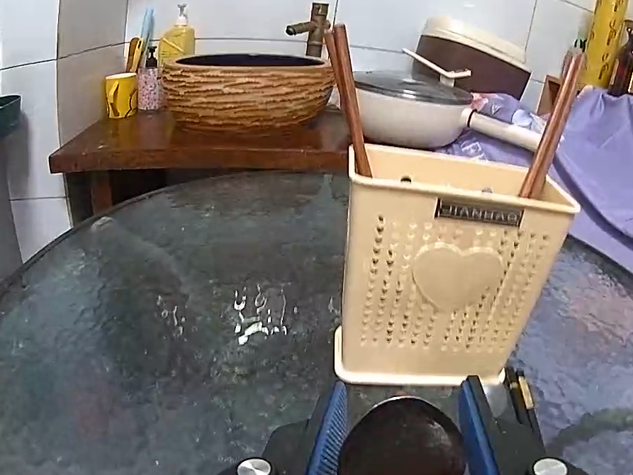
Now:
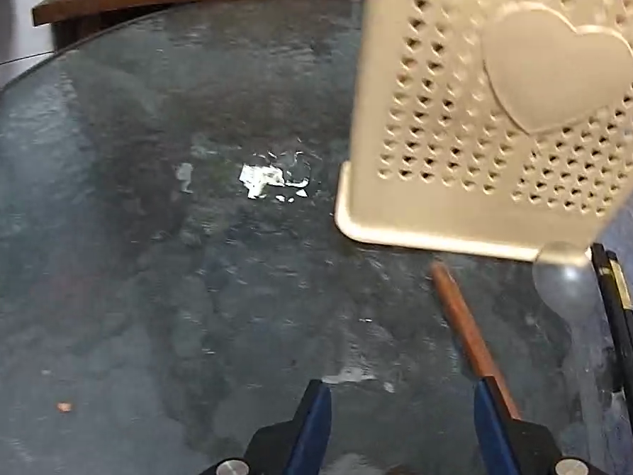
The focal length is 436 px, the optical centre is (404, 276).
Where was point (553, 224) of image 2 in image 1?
[470, 360]
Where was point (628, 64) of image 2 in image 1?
[498, 264]
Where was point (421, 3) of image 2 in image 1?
[376, 251]
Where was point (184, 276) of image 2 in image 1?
[243, 406]
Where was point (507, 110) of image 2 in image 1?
[430, 301]
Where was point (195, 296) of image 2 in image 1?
[252, 418]
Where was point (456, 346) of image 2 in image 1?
hidden
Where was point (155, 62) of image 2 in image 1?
[181, 240]
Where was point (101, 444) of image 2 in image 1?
out of view
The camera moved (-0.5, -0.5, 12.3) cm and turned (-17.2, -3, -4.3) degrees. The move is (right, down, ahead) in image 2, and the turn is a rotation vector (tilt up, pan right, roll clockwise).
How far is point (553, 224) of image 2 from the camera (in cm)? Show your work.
Match in image 1: (470, 360)
Lens distortion: too large to triangulate
Depth by eye ≈ 19.8 cm
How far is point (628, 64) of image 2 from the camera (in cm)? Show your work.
Match in image 1: (498, 264)
Lens distortion: too large to triangulate
Depth by eye ≈ 12.8 cm
